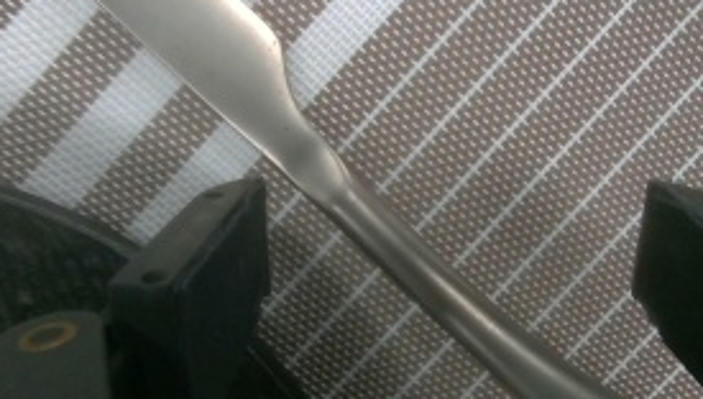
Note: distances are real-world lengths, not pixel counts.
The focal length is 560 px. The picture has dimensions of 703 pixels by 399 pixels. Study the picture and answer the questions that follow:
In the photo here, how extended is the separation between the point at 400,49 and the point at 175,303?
0.078m

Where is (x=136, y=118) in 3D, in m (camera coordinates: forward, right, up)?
(0.125, -0.047, 0.018)

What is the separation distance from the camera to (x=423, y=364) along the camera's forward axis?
13.7cm

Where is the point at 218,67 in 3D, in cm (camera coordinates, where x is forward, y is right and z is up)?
(12.0, -2.8, 2.8)

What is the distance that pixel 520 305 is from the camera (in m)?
0.134

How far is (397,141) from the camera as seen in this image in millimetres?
126

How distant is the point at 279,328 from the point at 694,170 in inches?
4.18

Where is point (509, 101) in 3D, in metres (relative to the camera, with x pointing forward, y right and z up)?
(0.124, 0.036, 0.023)

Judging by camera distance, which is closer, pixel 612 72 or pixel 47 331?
pixel 47 331

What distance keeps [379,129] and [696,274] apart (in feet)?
0.230

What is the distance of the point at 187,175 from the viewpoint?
128mm

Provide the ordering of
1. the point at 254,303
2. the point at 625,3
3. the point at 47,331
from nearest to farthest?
the point at 47,331 → the point at 254,303 → the point at 625,3

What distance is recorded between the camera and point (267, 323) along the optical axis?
0.135 metres

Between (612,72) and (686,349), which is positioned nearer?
(686,349)

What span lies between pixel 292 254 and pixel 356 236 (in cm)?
1.6

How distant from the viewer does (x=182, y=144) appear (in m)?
0.126

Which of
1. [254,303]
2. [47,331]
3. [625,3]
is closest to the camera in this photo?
[47,331]

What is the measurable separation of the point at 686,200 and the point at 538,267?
52 millimetres

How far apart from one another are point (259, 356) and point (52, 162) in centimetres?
6.9

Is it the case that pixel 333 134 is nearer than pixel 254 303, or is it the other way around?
pixel 254 303

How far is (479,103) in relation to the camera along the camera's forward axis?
0.124m

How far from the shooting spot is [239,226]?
0.085 meters

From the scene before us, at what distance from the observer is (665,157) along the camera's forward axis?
0.126 m
